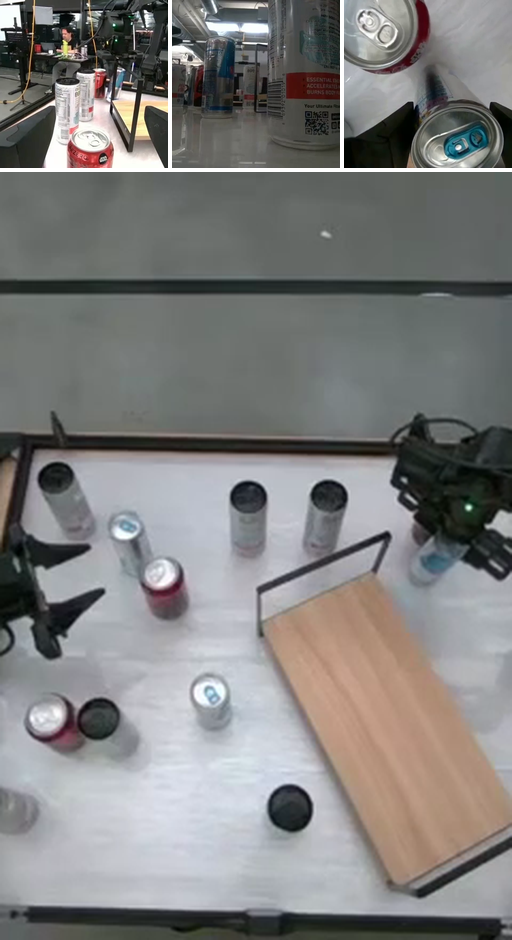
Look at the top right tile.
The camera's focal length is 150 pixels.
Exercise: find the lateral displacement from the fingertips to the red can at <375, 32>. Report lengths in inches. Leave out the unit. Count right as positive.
-1.8

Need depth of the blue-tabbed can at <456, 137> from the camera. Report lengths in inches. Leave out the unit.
3.2

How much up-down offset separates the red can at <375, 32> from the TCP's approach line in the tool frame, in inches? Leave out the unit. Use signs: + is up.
2.1

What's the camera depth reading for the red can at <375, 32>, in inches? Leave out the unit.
3.3

